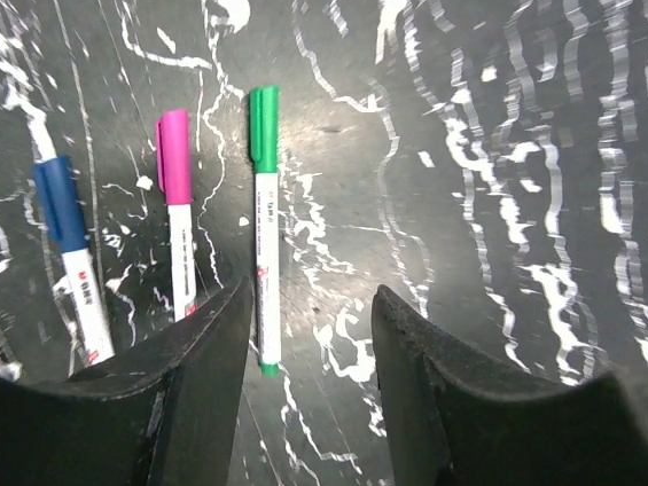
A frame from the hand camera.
If the blue-capped pen located at (53,180) got shoved away from the purple cap located at (173,142), would it move to the right from the camera's view?
no
If someone who confuses left with right were asked to point at the object on the right here, which would they point at, the blue-capped pen located at (53,180) or the green pen located at (265,96)?
the blue-capped pen
